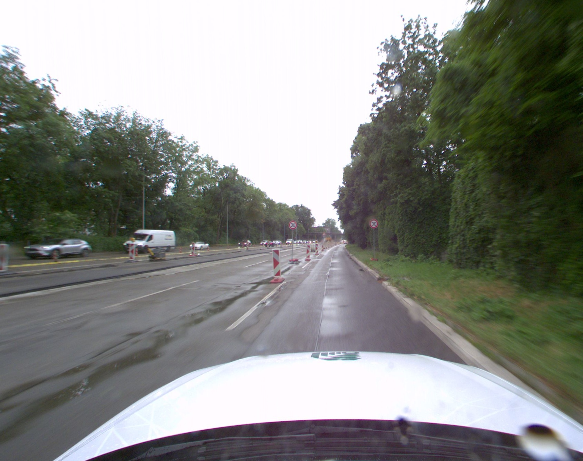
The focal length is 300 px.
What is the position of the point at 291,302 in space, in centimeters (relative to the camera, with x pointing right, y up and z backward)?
(4, -177, -738)

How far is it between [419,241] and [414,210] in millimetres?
2157

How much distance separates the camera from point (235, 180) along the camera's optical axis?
202 ft

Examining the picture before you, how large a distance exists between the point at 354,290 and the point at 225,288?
4.26 meters

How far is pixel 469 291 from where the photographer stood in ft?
21.0

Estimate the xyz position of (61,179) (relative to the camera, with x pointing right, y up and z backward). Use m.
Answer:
(-21.02, 4.65, -31.11)

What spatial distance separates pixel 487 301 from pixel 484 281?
2.71m

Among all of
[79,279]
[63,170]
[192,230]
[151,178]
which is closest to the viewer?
[79,279]

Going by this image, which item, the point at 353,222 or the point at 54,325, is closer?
the point at 54,325

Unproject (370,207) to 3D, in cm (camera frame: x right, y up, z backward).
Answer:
(1023, 289, -3644)

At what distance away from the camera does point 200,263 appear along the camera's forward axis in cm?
2117

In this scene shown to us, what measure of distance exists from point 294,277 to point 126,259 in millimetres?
13813

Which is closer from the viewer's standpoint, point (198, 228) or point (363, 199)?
point (363, 199)

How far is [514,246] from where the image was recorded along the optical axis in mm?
6518

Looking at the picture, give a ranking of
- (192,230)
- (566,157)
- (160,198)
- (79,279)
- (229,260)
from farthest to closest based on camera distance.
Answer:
(192,230) → (160,198) → (229,260) → (79,279) → (566,157)

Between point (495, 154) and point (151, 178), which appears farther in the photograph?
point (151, 178)

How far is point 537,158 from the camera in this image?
6.74m

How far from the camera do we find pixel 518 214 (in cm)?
658

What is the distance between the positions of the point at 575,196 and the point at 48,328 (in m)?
10.3

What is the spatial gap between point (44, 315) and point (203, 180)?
45039mm

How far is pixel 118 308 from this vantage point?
24.1 feet

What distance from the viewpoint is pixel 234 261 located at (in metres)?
22.4

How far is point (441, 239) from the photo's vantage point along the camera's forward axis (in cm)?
1788
